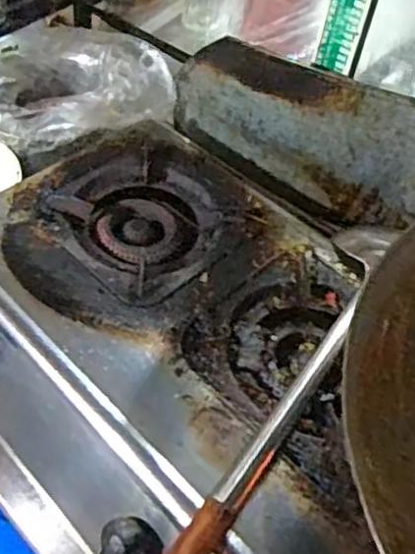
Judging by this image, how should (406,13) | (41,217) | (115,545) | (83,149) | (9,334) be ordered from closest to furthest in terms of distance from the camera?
(115,545), (9,334), (41,217), (83,149), (406,13)

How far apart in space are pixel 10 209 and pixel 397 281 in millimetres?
370

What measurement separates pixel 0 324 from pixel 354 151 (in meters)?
0.407

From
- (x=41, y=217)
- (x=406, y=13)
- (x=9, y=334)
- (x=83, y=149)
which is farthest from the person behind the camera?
(x=406, y=13)

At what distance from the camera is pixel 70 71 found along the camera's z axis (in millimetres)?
886

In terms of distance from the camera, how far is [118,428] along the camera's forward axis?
528mm

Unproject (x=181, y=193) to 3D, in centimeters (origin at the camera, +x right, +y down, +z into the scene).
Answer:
(-2.9, -9.0, 70.9)

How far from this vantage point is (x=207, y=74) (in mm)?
758

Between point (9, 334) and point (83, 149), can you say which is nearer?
point (9, 334)

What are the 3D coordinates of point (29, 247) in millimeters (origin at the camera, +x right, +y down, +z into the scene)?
(-173, -29, 625)

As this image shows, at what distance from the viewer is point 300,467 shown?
53.1 centimetres

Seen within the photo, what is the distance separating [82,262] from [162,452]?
19.8 centimetres

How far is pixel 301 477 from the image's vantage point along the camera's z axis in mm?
525

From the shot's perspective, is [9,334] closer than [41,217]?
Yes

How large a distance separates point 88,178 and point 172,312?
196 millimetres

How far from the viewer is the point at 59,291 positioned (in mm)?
596

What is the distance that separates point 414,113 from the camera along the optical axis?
25.51 inches

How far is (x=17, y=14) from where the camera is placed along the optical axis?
805 millimetres

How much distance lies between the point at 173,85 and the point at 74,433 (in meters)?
0.474

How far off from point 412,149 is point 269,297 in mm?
210

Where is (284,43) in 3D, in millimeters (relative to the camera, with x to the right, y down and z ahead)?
(112, -345, 962)

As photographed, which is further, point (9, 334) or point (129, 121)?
point (129, 121)

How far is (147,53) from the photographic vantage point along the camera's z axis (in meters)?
0.827
